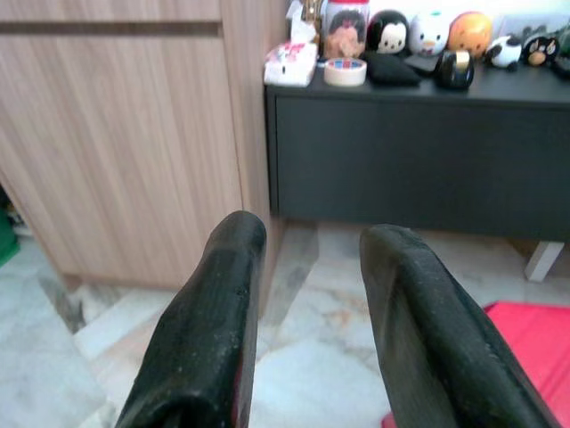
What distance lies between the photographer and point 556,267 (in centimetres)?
110.7

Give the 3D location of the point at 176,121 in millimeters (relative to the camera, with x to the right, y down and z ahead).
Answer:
(-196, -165, 645)

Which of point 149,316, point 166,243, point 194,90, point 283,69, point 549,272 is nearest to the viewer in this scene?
point 194,90

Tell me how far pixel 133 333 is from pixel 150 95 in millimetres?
613

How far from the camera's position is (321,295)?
1020 millimetres

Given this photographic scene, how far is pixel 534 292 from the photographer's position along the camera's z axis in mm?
1023

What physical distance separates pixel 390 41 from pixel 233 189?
0.577 meters

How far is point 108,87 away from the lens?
62.6 centimetres

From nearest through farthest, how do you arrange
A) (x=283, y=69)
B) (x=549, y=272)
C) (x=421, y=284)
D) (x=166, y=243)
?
1. (x=421, y=284)
2. (x=283, y=69)
3. (x=166, y=243)
4. (x=549, y=272)

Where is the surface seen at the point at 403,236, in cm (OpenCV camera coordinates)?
(2.8, 0.5, 8.6)

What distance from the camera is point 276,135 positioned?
2.669ft

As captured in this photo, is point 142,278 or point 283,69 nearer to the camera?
point 283,69

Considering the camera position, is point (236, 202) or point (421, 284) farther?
point (236, 202)

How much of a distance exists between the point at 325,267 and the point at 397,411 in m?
1.045

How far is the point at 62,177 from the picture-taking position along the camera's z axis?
30.43 inches

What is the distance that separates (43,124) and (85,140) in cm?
8.4

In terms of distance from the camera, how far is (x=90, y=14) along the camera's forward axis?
0.555 m

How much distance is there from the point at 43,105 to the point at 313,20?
65.5cm

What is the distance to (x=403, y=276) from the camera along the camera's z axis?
0.071 metres

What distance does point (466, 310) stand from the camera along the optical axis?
61 millimetres

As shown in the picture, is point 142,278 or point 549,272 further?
point 549,272

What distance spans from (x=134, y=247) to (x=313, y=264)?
1.682ft

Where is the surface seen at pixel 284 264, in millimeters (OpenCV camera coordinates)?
(-8, 154, 1115)
